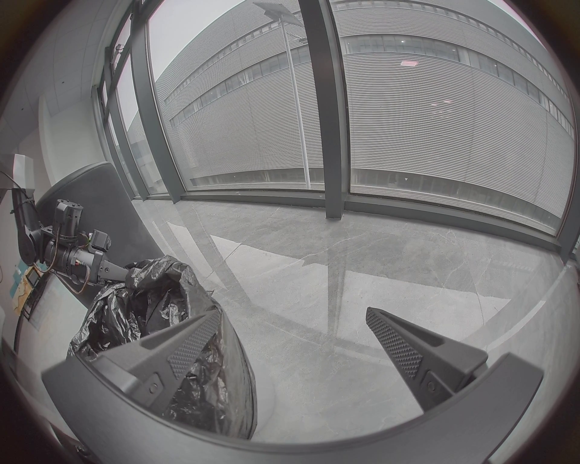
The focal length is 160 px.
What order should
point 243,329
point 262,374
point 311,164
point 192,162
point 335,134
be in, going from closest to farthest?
point 262,374 → point 243,329 → point 335,134 → point 311,164 → point 192,162

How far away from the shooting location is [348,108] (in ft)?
1.554

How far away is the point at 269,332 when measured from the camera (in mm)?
305

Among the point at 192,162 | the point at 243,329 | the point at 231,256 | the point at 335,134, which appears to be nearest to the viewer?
the point at 243,329

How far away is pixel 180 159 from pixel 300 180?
109.4cm

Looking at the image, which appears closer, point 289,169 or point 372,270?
point 372,270

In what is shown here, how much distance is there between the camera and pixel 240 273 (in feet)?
1.521

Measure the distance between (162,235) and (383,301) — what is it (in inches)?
43.50

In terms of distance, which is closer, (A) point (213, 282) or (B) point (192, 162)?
(A) point (213, 282)

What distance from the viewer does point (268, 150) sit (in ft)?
2.466

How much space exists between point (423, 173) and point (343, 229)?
40.8cm

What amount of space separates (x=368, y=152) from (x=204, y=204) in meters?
1.094

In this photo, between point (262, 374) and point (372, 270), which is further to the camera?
point (372, 270)

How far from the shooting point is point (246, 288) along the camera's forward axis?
41.4cm

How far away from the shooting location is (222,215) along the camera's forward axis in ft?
2.763

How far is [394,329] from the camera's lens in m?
0.061

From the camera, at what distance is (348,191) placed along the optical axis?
66.6 centimetres

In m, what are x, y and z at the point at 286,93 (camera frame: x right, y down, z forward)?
(-0.012, -0.600, 0.537)

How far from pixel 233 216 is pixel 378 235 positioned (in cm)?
68.5

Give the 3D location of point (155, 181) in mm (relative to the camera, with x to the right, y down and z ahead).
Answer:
(-1644, -633, 1509)

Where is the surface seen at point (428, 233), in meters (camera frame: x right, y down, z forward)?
(0.475, 0.002, 0.428)

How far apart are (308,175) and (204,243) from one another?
580 millimetres

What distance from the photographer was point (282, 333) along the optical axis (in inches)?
11.74
